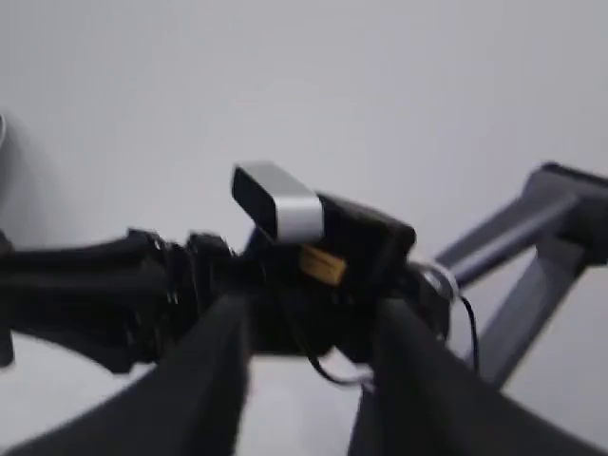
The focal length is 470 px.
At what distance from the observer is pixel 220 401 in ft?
0.30

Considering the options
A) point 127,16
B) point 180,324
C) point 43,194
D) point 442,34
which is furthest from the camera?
point 43,194

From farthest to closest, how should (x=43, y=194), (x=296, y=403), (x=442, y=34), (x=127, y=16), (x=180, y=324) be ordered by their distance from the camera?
(x=43, y=194) → (x=127, y=16) → (x=442, y=34) → (x=296, y=403) → (x=180, y=324)

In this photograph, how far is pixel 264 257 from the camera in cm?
27.0

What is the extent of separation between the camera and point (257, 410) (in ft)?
2.02

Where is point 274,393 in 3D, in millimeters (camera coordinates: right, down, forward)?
(-43, 262, 663)

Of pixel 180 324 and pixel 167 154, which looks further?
pixel 167 154

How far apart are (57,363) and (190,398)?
593 millimetres

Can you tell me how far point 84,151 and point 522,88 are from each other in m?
0.76

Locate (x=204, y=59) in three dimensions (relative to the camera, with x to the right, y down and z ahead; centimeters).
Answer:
(-17.0, -25.2, 80.1)

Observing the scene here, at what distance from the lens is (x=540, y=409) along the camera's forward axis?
30.48 inches

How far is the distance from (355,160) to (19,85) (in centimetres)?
63.6

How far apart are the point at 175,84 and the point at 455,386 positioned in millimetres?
819

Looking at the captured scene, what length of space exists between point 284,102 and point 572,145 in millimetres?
460

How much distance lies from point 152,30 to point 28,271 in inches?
27.57

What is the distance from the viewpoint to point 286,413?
628 mm

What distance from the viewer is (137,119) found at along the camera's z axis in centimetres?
84.3

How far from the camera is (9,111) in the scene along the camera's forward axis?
88.8 centimetres

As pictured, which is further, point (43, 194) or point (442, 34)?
point (43, 194)

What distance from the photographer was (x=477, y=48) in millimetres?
730

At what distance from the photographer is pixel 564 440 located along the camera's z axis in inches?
2.48

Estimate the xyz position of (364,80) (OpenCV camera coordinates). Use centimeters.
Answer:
(9.7, -20.7, 76.4)

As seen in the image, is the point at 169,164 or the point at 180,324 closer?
the point at 180,324
